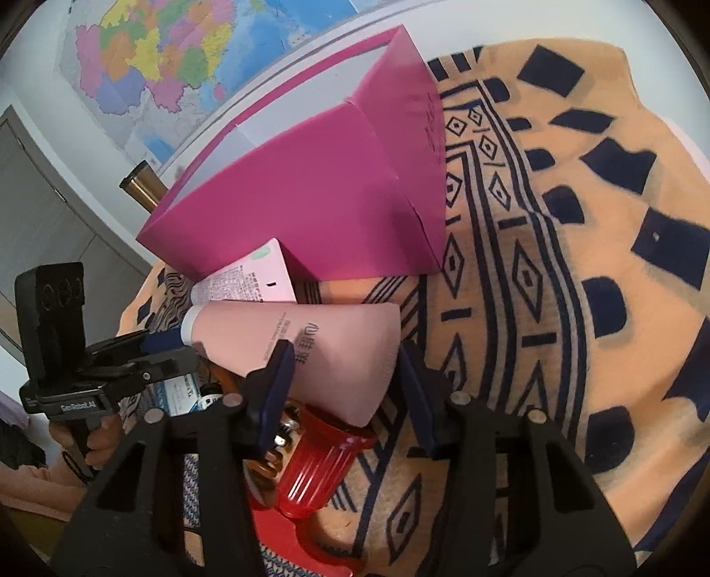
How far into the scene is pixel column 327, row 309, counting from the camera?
0.137 m
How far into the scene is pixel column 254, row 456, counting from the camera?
0.062 m
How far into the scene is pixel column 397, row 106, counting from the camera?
0.112 m
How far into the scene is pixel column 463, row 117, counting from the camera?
0.231 m
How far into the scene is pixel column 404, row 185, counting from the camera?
0.109 m
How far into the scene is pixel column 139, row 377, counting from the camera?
0.127 m
